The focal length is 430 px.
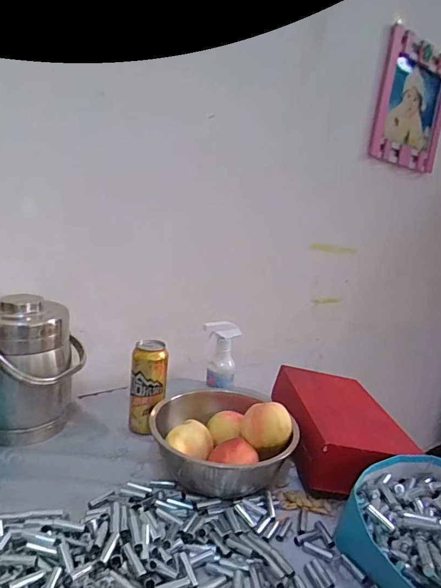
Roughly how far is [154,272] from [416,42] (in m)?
1.03

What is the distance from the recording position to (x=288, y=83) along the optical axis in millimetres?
960

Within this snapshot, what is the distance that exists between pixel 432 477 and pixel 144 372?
497 mm

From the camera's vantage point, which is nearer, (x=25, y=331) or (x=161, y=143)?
(x=25, y=331)

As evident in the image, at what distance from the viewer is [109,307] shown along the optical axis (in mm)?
963

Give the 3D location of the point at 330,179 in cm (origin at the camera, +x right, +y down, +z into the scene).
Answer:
(33.3, -34.7, 129.3)

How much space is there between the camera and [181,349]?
1068mm

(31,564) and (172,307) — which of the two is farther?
(172,307)

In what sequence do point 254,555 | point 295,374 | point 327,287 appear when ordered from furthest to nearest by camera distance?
1. point 327,287
2. point 295,374
3. point 254,555

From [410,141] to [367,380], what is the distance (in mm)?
1012

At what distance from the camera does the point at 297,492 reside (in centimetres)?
66.8

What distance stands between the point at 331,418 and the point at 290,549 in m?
0.22

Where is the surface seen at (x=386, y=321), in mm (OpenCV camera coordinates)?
(661, 111, 1678)

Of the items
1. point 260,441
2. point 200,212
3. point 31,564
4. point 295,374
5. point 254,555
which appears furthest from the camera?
point 200,212

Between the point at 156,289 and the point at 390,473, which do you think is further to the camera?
the point at 156,289

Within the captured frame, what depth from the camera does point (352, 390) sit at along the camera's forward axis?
87.8 cm

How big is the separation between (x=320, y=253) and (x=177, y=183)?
0.53 m

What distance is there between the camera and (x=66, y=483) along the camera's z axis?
0.64m

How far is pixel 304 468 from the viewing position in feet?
2.26

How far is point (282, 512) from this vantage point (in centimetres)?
61.1

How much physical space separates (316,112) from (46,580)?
101.3 centimetres

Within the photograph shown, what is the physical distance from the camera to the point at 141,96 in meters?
0.85

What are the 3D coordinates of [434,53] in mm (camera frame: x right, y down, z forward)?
(648, -727, 1287)
